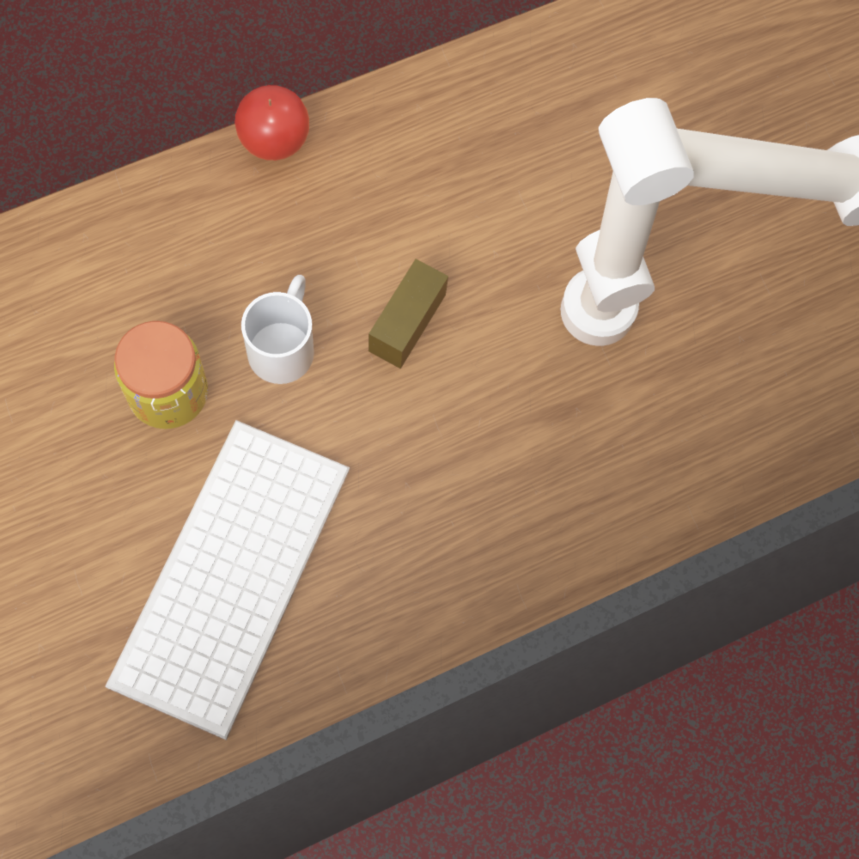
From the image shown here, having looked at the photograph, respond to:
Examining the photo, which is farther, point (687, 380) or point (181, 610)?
point (687, 380)

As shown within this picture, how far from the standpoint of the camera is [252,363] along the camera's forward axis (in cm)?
148.0

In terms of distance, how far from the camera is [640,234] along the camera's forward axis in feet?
4.286

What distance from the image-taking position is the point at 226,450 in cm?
146.3

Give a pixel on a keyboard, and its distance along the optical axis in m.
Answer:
[228, 580], 1.418 m

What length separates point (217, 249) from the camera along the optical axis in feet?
5.077

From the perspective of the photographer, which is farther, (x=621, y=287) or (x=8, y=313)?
(x=8, y=313)

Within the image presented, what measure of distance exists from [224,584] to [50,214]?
46.5cm

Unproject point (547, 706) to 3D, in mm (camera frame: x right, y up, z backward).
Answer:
(120, -282, -1436)

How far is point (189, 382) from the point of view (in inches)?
55.29

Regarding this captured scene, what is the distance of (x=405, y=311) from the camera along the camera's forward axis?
4.856 ft

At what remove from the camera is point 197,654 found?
1.397 metres

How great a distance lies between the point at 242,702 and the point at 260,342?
38.3cm

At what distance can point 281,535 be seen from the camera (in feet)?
4.707

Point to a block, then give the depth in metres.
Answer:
[407, 313], 1.479 metres

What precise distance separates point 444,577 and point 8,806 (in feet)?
1.572

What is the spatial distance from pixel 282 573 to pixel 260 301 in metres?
0.279

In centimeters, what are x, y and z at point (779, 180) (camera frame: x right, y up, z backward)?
(31.7, 22.5, -127.7)

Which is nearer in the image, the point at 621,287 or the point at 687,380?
the point at 621,287
